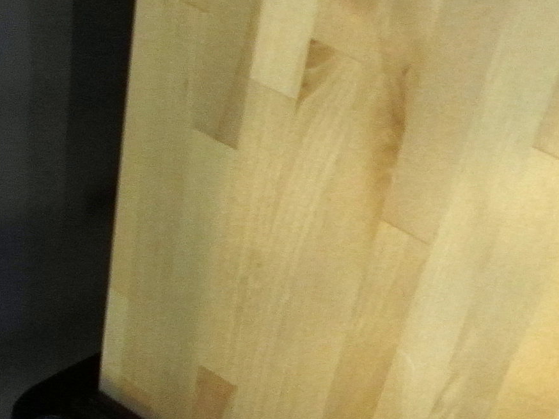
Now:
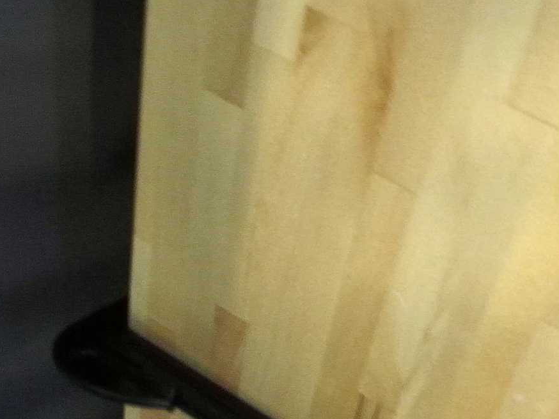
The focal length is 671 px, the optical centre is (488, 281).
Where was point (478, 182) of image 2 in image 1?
[501, 232]
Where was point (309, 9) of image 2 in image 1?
[314, 43]
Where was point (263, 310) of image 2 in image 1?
[251, 372]
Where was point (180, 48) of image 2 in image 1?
[168, 86]
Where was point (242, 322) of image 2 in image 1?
[228, 384]
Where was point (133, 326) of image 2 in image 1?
[104, 388]
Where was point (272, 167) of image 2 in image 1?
[267, 215]
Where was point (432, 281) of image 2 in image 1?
[444, 342]
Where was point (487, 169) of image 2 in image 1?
[511, 218]
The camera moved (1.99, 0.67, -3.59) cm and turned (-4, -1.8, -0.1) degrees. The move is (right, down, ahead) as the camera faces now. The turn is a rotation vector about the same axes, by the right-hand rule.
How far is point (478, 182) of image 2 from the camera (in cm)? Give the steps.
In image 1: (501, 232)
Lens distortion: small
With the camera's turn undone = (501, 232) rotated by (4, 1.8, 0.1) degrees = (522, 185)
Shift in x = 522 − 478 = 44 px
Pixels from centre = 522 − 488 = 34 px
Depth = (focal length × move right − pixels from centre × move ahead) / shift = (671 × 1.99 − 34 × (-3.59)) / 44 = (1335.29 − (-122.06)) / 44 = 1457.35 / 44 = 33.1 cm
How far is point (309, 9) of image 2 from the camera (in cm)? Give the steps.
In image 1: (314, 43)
Lens distortion: small
With the camera's turn undone = (314, 43) rotated by (4, 1.8, 0.1) degrees = (332, -9)
Shift in x = 332 − 309 = 23 px
Pixels from centre = 332 − 488 = -156 px
Depth = (focal length × move right − pixels from centre × move ahead) / shift = (671 × 1.99 − (-156) × (-3.59)) / 23 = (1335.29 − 560.04) / 23 = 775.25 / 23 = 33.7 cm
